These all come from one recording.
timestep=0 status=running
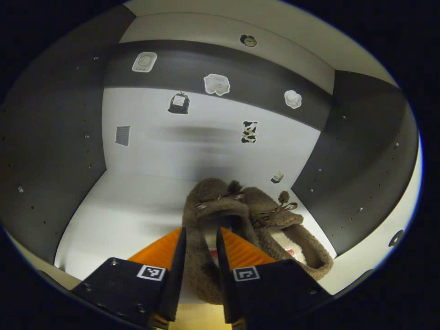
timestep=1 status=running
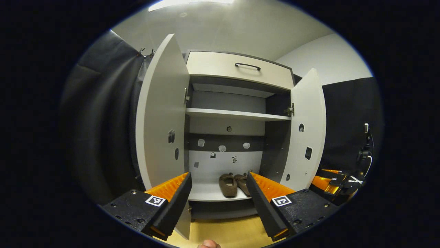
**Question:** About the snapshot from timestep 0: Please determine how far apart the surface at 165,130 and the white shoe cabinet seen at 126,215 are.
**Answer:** 173 mm

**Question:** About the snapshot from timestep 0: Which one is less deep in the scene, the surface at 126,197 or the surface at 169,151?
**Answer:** The surface at 126,197

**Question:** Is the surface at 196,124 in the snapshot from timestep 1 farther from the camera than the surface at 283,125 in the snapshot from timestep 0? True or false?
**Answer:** True

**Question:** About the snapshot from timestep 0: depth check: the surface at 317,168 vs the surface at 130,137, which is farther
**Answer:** The surface at 317,168

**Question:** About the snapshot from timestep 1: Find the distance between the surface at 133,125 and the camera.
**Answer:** 528 mm

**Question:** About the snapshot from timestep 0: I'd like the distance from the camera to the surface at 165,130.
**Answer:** 230 mm

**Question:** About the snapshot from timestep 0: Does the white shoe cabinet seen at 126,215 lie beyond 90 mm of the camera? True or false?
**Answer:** True

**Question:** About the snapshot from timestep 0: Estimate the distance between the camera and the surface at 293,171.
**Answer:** 338 mm

